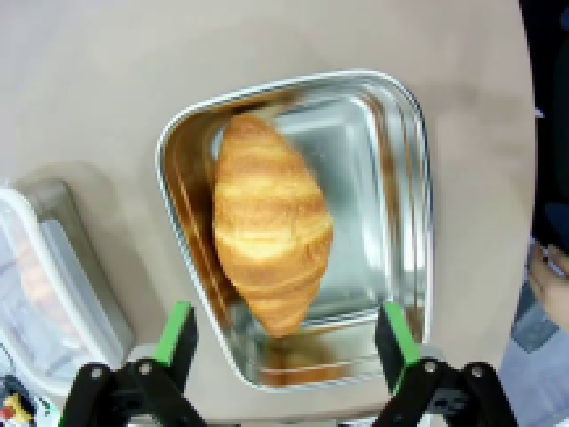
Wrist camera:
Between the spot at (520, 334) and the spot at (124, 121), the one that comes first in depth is the spot at (124, 121).
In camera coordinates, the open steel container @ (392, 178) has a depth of nineteen centimetres.
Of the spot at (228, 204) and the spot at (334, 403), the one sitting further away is the spot at (334, 403).
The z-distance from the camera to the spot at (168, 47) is seventeen centimetres.
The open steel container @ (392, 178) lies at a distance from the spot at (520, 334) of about one hundred six centimetres.
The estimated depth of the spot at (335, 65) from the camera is eighteen centimetres.
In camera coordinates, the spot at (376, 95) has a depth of sixteen centimetres.
